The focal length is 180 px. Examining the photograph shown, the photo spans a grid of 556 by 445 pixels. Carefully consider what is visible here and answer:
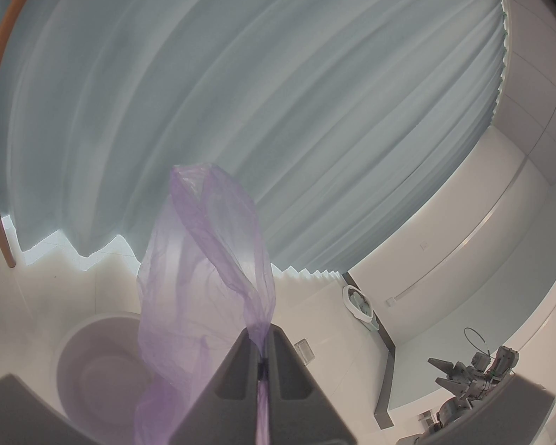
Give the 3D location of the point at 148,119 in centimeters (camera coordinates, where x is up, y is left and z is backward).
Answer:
(20.9, 24.7, -27.8)

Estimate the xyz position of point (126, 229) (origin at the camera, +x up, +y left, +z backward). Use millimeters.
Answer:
(-16, 480, -460)

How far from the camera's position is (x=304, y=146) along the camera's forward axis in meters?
0.482

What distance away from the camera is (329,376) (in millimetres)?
737

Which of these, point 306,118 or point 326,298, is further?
point 326,298

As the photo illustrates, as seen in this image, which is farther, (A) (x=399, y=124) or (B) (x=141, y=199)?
(A) (x=399, y=124)

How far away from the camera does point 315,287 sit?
133.2 centimetres

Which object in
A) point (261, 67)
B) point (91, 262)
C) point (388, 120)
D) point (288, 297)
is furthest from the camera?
point (288, 297)

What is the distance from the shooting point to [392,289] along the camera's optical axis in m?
1.686

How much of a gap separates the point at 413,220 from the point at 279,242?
162.9cm

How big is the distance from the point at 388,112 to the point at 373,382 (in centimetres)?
157.6

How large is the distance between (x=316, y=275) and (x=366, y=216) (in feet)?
2.253

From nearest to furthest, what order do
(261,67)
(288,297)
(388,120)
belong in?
(261,67)
(388,120)
(288,297)

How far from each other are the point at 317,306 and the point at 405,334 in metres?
1.244

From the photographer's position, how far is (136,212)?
438 mm

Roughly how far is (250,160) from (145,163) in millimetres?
283

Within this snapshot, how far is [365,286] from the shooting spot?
1866mm

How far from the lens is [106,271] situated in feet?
1.281

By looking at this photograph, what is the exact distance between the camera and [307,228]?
0.859 metres

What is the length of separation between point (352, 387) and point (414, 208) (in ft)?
5.016

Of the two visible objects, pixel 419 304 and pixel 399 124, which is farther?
pixel 419 304

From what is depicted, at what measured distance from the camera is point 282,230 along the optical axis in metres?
0.800

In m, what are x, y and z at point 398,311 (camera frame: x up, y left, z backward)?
(-0.900, -1.284, -1.591)
